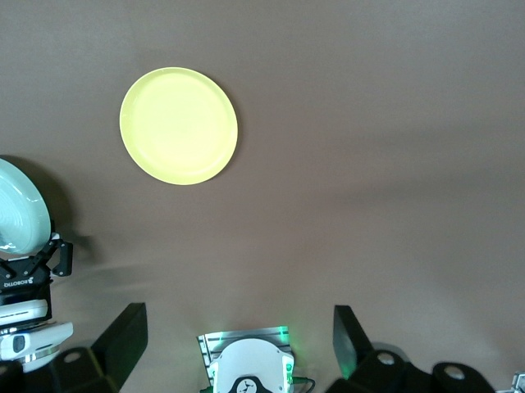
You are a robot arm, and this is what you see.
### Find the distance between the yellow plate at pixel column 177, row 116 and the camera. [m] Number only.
0.503

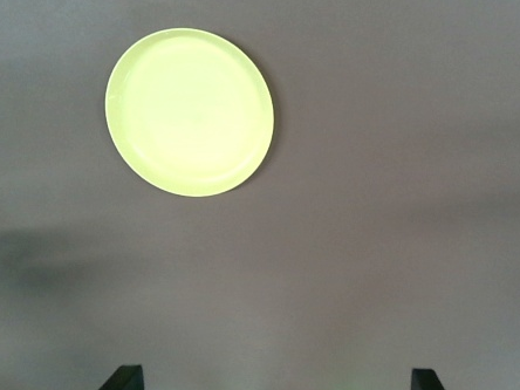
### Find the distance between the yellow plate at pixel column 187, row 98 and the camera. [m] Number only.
0.503

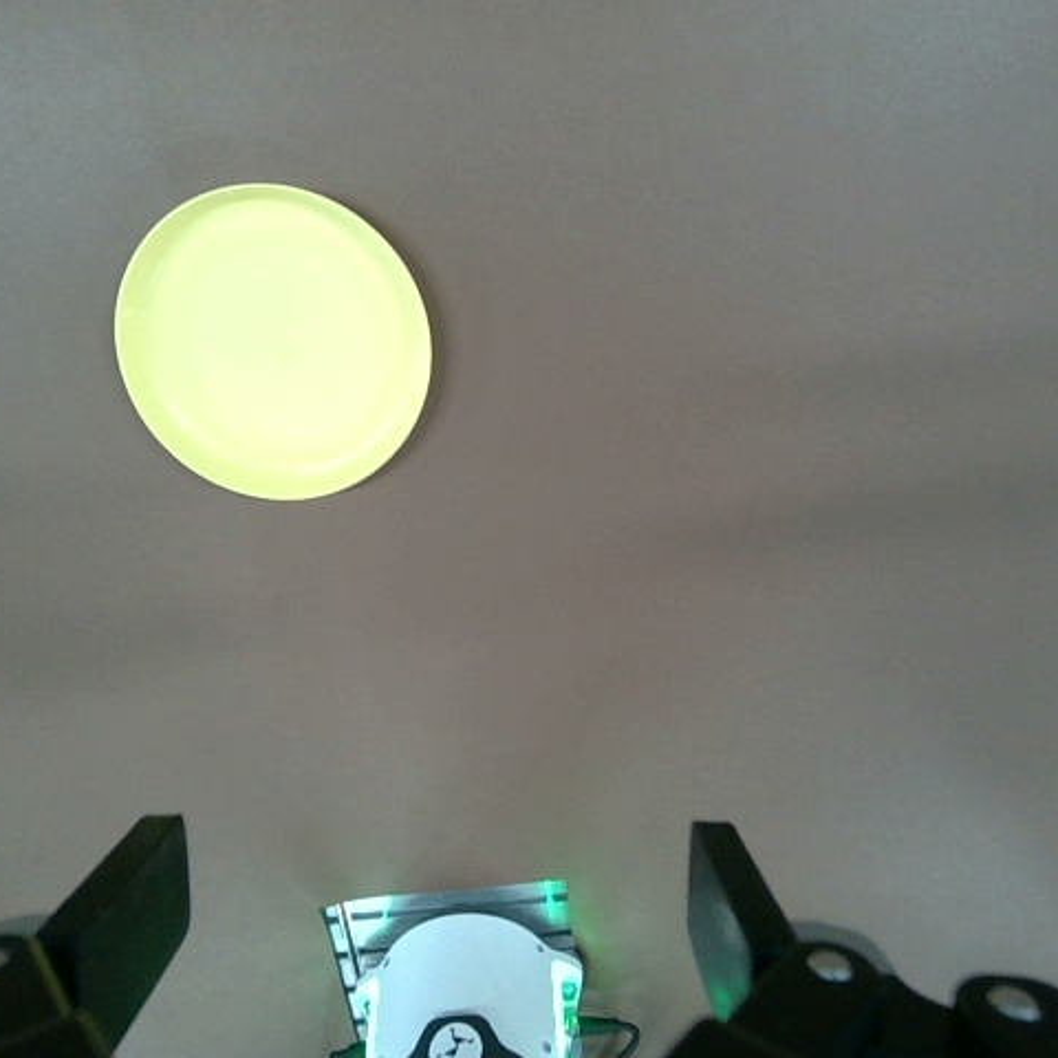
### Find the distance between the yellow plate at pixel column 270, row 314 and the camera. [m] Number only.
0.503

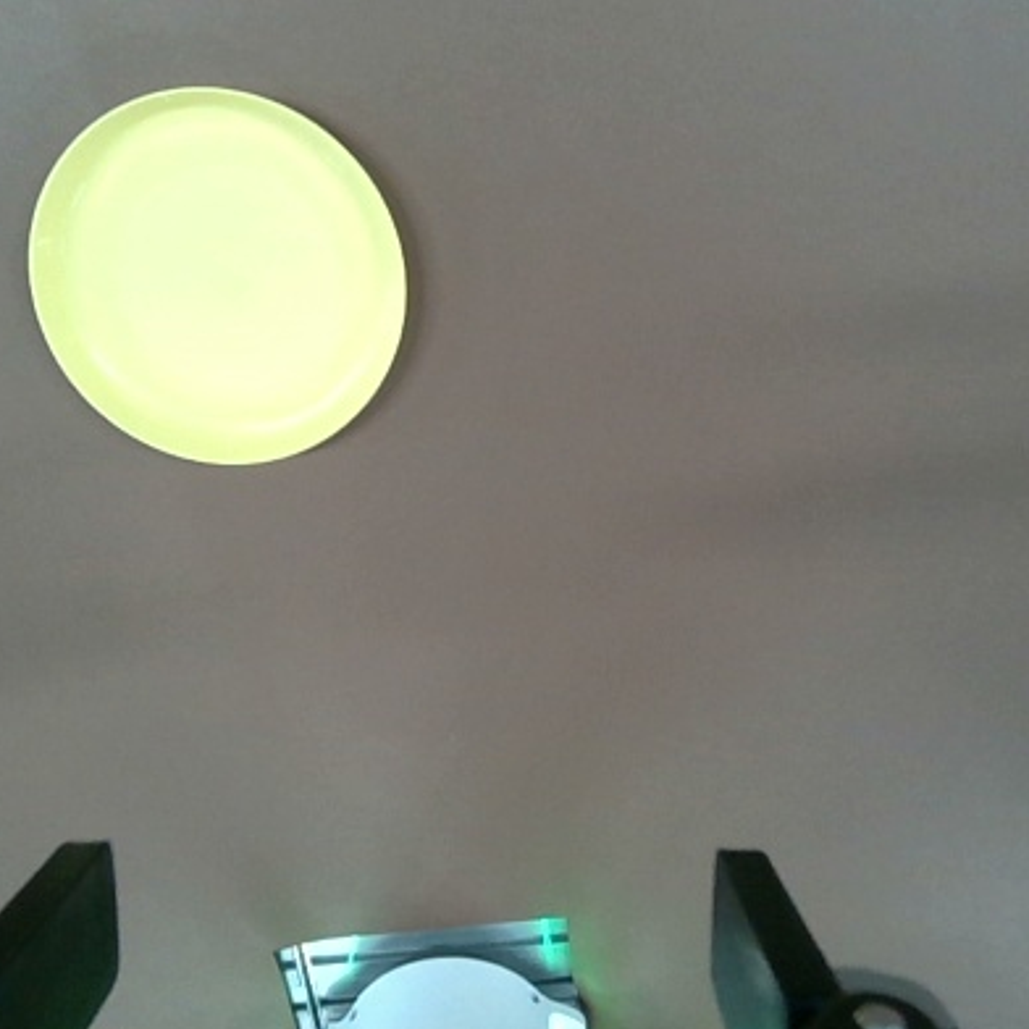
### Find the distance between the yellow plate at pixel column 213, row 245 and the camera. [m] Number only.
0.503

